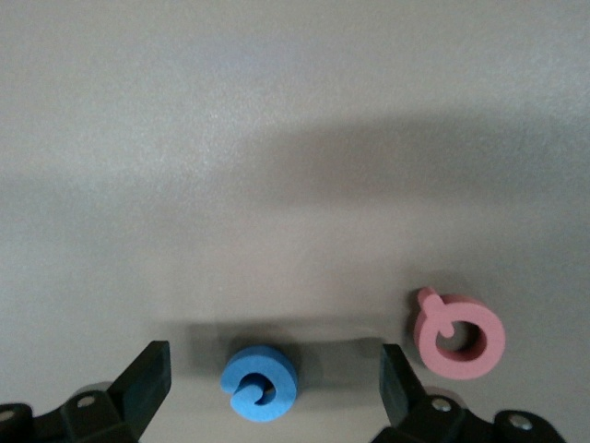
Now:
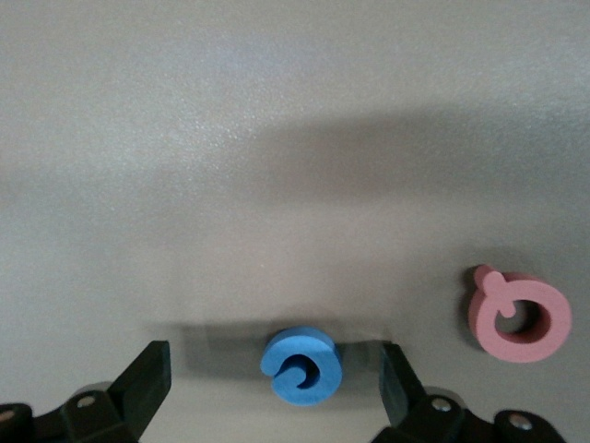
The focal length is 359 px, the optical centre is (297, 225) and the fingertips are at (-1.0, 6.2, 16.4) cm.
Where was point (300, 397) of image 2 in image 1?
[259, 413]
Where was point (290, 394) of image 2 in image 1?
[249, 411]
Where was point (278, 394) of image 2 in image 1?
[238, 411]
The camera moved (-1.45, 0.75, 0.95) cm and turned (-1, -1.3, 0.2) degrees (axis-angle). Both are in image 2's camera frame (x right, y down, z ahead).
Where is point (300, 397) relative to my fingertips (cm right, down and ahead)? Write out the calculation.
In image 1: (259, 413)
Lens distortion: small
With the camera's turn undone = (259, 413) rotated by (1, 1.3, -0.2) degrees = (268, 405)
Shift in x = 268 - 300 = -32 px
Pixels from centre = 268 - 297 = -29 px
Depth = (focal length × move right - pixels from centre × move ahead) / shift = (359 × (-1.45) - (-29) × 0.95) / (-32) = (-520.55 - (-27.55)) / (-32) = -493 / (-32) = 15.4 cm
Right of the camera = (x - centre x) × depth / focal length = (300 - 297) × 15.4 / 359 = 0.1 cm
Down from the camera = (y - centre y) × depth / focal length = (397 - 225) × 15.4 / 359 = 7.4 cm
Offset = (right, down, depth) - fingertips = (0.1, 7.4, 15.4) - (-1.0, 6.2, 16.4) = (1.1, 1.2, -1.0) cm
Between the fingers? maybe
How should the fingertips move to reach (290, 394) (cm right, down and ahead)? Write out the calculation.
In image 1: (249, 411)
Lens distortion: small
With the camera's turn undone = (249, 411) rotated by (1, 1.3, -0.2) degrees = (258, 403)
Shift in x = 258 - 290 = -32 px
Pixels from centre = 258 - 297 = -39 px
Depth = (focal length × move right - pixels from centre × move ahead) / shift = (359 × (-1.45) - (-39) × 0.95) / (-32) = (-520.55 - (-37.05)) / (-32) = -483.5 / (-32) = 15.1 cm
Right of the camera = (x - centre x) × depth / focal length = (290 - 297) × 15.1 / 359 = -0.3 cm
Down from the camera = (y - centre y) × depth / focal length = (394 - 225) × 15.1 / 359 = 7.1 cm
Offset = (right, down, depth) - fingertips = (-0.3, 7.1, 15.1) - (-1.0, 6.2, 16.4) = (0.7, 0.9, -1.3) cm
Between the fingers? yes
